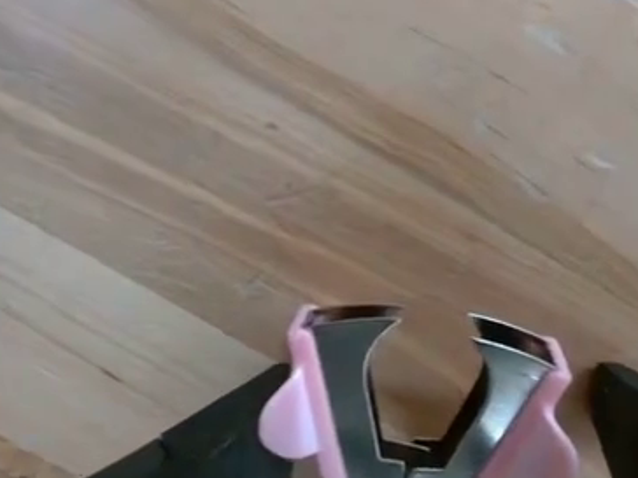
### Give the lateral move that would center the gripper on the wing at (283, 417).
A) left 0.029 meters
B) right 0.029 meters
A)

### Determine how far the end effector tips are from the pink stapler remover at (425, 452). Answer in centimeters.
1.7 centimeters

